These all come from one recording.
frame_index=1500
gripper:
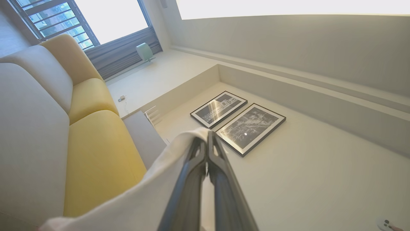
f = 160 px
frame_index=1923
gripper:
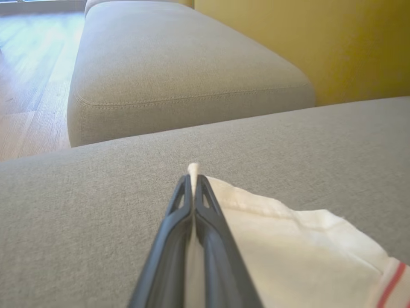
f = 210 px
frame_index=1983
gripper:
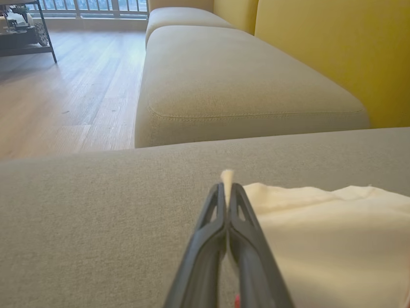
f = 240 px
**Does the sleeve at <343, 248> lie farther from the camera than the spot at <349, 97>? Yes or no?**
No.

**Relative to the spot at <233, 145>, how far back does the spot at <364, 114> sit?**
0.25 m.

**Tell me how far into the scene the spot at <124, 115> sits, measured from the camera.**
1.23 m.

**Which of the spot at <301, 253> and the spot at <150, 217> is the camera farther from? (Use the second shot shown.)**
The spot at <150, 217>.

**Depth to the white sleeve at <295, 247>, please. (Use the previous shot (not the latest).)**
0.12 m.

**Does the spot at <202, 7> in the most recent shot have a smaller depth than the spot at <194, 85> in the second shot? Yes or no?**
No.

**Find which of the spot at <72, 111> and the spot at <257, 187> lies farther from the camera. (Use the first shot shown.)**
The spot at <72, 111>.

